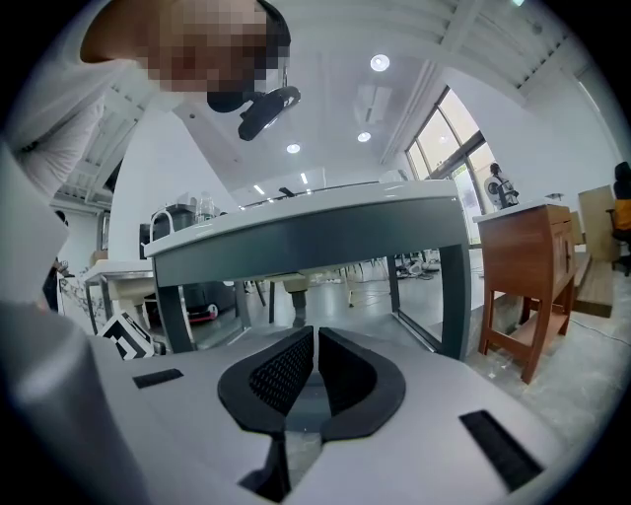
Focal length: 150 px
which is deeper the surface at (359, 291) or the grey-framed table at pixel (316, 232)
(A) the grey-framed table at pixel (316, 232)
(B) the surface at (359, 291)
(B)
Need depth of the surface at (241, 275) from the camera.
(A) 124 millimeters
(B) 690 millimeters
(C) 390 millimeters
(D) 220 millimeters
(D)
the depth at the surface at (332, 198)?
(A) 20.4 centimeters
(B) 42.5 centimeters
(A)
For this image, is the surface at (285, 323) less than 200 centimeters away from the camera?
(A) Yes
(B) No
(A)
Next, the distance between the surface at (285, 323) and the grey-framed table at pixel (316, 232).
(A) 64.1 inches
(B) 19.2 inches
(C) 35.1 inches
(C)
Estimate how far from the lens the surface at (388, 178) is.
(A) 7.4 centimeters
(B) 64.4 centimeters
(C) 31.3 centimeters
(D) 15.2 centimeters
(C)
